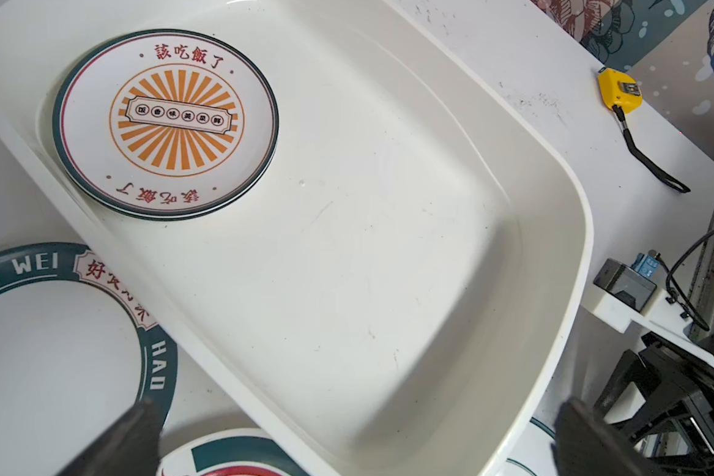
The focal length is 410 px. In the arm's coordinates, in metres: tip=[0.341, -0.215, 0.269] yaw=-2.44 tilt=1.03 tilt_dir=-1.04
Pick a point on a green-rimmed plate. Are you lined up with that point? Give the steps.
Green-rimmed plate: at (18, 357)
Going straight down, the gripper lands at: (279, 431)
Offset right in the picture ≈ -0.172 m
Offset up in the picture ≈ 0.043 m
Picture right, in the arm's axes = (cos(yaw), sin(yaw)) = (cos(-2.44), sin(-2.44)) = (-0.764, -0.645)
Picture up, in the arm's axes = (-sin(yaw), cos(yaw)) = (0.645, -0.764)
Move = offset right × picture right + offset up × picture up = -0.172 × (-0.764, -0.645) + 0.043 × (0.645, -0.764) = (0.159, 0.078) m
New position = tip + move = (0.341, -0.215) + (0.159, 0.078) = (0.500, -0.137) m
Length of the move = √(0.159² + 0.078²) = 0.177 m
Lined up (within 0.02 m)? 0.177 ≥ 0.02, so no
